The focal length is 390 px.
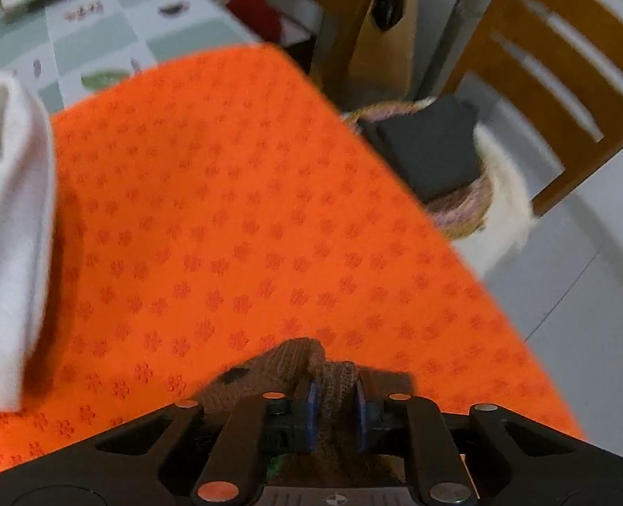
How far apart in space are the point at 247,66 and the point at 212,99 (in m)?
0.056

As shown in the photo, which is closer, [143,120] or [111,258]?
[111,258]

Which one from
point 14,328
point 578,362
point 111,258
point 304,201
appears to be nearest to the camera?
point 14,328

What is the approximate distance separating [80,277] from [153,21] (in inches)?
13.13

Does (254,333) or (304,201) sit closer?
(254,333)

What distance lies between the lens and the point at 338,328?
0.241m

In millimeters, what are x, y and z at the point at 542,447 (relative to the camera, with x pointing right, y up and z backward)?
(50, -42, -67)

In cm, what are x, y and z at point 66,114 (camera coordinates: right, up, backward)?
(-23.0, 13.2, -29.7)

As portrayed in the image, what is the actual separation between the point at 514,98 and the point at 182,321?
799 mm

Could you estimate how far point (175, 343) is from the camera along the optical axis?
0.222 metres

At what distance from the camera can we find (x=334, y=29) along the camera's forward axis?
0.881m

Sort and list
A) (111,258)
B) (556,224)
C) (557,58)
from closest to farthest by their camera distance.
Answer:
(111,258) → (557,58) → (556,224)

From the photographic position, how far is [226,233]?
262 millimetres

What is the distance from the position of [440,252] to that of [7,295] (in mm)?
278

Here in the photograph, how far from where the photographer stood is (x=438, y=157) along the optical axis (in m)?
0.693

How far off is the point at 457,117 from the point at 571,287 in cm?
80.4

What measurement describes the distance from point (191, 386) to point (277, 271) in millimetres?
91

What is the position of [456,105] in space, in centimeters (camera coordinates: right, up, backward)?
(31.2, 32.8, -77.4)

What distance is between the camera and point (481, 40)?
698 millimetres

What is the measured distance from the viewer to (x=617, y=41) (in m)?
0.468

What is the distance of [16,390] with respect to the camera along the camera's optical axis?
0.512ft

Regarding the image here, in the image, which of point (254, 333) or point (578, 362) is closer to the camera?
point (254, 333)

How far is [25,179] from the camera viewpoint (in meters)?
0.152
